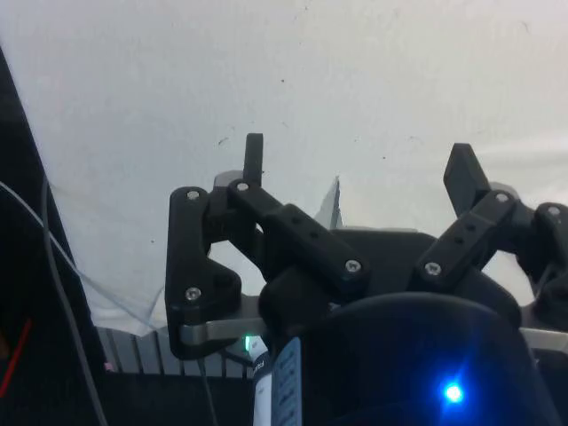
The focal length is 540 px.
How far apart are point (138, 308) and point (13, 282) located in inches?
35.42

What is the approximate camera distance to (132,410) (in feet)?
3.772

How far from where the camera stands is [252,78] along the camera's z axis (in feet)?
1.967

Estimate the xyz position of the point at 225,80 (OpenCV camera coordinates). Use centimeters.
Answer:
(-6.7, -15.8, 60.2)

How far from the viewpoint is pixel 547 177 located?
2.251 ft

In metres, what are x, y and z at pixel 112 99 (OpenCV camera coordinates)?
(-0.200, -0.141, 0.625)

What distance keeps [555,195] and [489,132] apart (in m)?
0.146

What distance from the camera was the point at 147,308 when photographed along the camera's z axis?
905 millimetres

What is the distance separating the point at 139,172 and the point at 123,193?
46 millimetres

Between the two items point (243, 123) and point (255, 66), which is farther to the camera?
point (243, 123)

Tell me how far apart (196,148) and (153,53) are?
0.425 feet

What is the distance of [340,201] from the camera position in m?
0.723

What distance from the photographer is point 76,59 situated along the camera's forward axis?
589 mm

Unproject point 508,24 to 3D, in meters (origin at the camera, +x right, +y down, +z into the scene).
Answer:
(0.223, -0.199, 0.548)

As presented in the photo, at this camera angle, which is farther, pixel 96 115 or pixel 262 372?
pixel 262 372

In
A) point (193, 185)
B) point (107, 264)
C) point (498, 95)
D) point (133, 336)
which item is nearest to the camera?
point (498, 95)

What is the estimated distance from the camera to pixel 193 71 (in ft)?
1.953

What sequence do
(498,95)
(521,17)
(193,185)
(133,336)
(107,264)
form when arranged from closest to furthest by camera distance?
(521,17) < (498,95) < (193,185) < (107,264) < (133,336)

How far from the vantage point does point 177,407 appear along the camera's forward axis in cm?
113.6

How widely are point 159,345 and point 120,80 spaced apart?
0.554 m

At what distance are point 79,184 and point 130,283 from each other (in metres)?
0.210

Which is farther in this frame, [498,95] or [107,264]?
[107,264]

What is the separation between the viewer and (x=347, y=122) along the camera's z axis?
636mm
